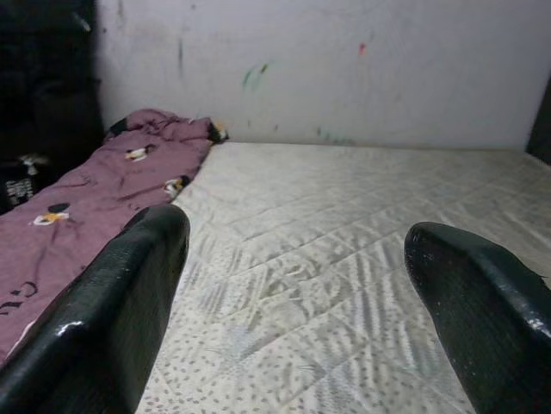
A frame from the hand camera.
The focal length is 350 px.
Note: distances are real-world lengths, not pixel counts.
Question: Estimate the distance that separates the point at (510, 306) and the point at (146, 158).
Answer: 136.2 cm

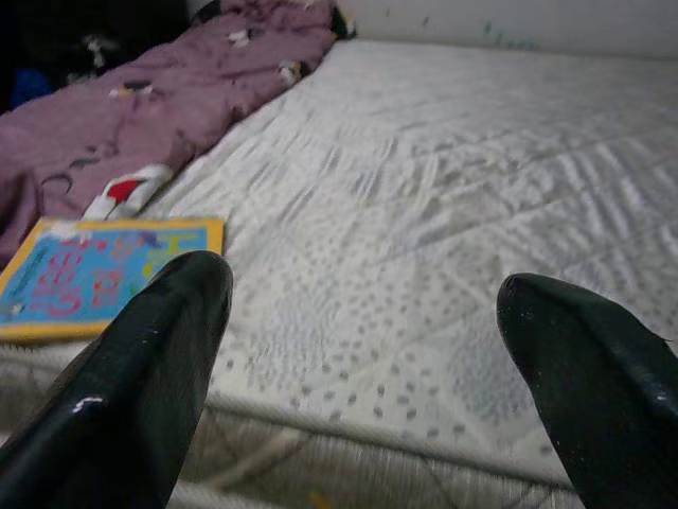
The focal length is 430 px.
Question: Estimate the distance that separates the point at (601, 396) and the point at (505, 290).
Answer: 3.8 cm

